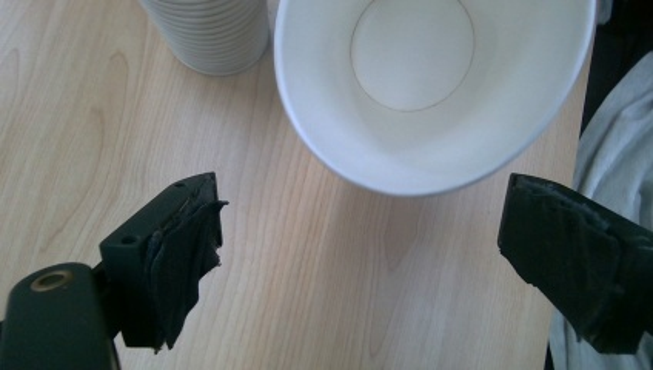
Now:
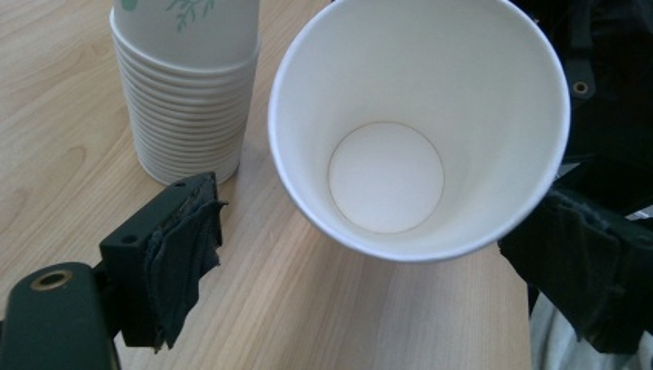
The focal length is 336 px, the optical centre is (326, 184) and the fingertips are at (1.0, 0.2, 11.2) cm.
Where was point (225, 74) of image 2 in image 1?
out of view
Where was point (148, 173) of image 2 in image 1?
[188, 66]
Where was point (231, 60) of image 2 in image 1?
out of view
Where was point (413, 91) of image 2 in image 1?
out of view
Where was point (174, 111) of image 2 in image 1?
[188, 11]
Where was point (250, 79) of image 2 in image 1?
out of view
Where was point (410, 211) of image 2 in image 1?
[436, 86]
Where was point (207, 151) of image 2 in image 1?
[231, 41]
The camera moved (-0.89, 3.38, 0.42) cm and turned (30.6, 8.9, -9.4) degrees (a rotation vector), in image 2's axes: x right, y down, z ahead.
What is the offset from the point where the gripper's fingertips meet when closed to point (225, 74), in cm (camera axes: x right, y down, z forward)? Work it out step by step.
Match in image 1: out of view, so can't triangulate
Estimated depth ≈ 16.6 cm
Right of the camera = (x - centre x) * depth / focal length = (225 - 326) * 16.6 / 336 = -5.0 cm
Down from the camera = (y - centre y) * depth / focal length = (74 - 184) * 16.6 / 336 = -5.4 cm
From the fingertips = (right, down, depth) - fingertips = (-5.0, -5.4, 16.6) - (1.0, 0.2, 11.2) = (-6.0, -5.6, 5.4) cm
Would closing now pinch that exact spot? no
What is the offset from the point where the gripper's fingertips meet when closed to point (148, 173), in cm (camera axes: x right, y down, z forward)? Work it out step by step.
Match in image 1: (188, 66)
Lens distortion: small
Corrected for the turn = (188, 66) rotated by (-30.6, -8.9, 9.4) degrees = (139, 223)
Parallax in y = 223 - 173 = 50 px
Pixels from centre = 223 - 184 = 39 px
Depth = (focal length * move down - pixels from centre * move ahead) / parallax = (336 * 3.38 - 39 * 0.42) / 50 = (1135.68 - 16.38) / 50 = 1119.3 / 50 = 22.4 cm
Right of the camera = (x - centre x) * depth / focal length = (148 - 326) * 22.4 / 336 = -11.9 cm
Down from the camera = (y - centre y) * depth / focal length = (173 - 184) * 22.4 / 336 = -0.7 cm
From the fingertips = (right, down, depth) - fingertips = (-11.9, -0.7, 22.4) - (1.0, 0.2, 11.2) = (-12.9, -0.9, 11.2) cm
Would closing now pinch that exact spot? no
